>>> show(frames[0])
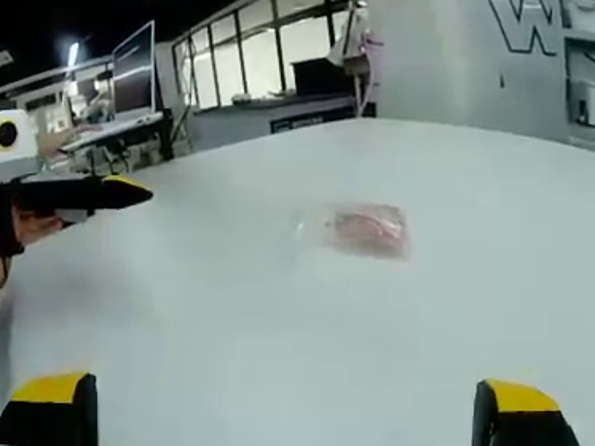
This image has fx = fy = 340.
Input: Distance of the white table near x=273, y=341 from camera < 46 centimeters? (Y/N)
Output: Y
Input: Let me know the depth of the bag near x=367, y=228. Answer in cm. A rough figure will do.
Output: Approximately 34 centimeters
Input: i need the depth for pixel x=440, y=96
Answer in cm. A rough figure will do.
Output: Approximately 243 centimeters
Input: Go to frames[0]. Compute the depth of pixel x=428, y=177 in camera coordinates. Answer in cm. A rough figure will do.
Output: Approximately 52 centimeters
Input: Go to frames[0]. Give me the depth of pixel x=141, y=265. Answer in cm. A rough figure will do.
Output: Approximately 33 centimeters
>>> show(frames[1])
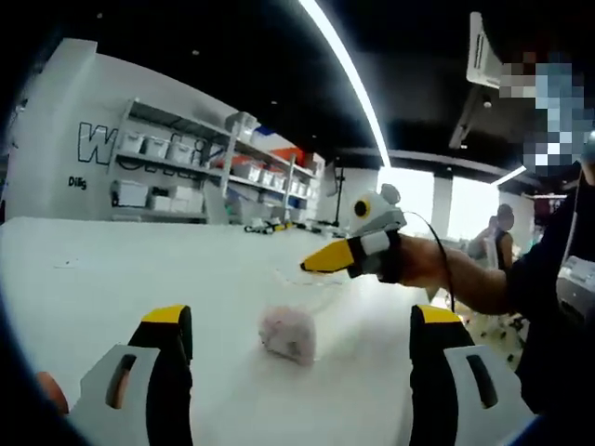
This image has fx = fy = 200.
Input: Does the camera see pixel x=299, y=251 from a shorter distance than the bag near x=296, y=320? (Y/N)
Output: N
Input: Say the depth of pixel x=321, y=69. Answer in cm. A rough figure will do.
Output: Approximately 218 centimeters
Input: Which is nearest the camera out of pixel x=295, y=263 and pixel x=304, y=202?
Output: Pixel x=295, y=263
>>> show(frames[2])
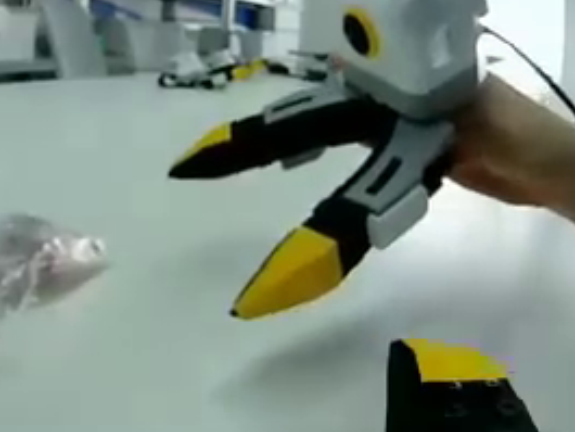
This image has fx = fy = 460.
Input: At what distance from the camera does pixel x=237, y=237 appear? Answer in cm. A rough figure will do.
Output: Approximately 35 centimeters
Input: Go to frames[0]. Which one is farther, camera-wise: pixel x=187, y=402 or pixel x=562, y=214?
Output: Pixel x=562, y=214
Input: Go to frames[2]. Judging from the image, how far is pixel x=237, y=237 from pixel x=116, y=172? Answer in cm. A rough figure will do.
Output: Approximately 18 centimeters
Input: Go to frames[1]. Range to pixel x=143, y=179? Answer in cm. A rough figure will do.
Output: Approximately 199 centimeters
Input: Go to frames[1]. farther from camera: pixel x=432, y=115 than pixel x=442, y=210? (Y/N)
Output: N
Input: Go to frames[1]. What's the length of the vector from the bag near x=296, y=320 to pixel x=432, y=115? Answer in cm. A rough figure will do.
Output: Approximately 419 centimeters
